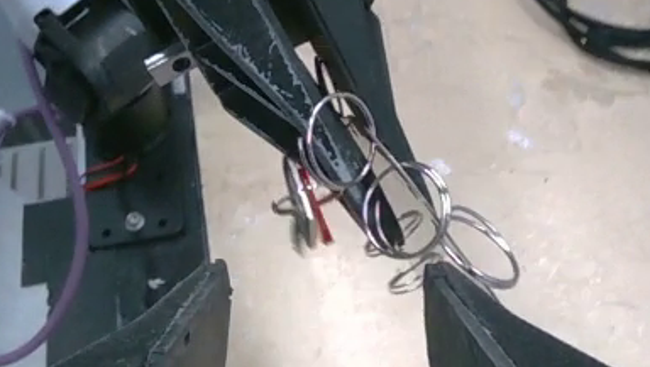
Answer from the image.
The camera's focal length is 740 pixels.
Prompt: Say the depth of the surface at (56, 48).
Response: 447 mm.

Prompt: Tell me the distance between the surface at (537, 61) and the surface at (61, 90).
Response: 378 mm.

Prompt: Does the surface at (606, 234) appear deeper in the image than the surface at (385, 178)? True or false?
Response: True.

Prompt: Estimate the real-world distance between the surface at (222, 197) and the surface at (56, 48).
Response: 169 mm.

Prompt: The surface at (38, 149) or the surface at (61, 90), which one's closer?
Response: The surface at (61, 90).

